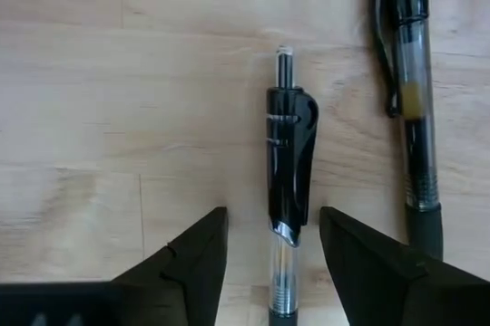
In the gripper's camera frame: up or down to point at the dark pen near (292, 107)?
up
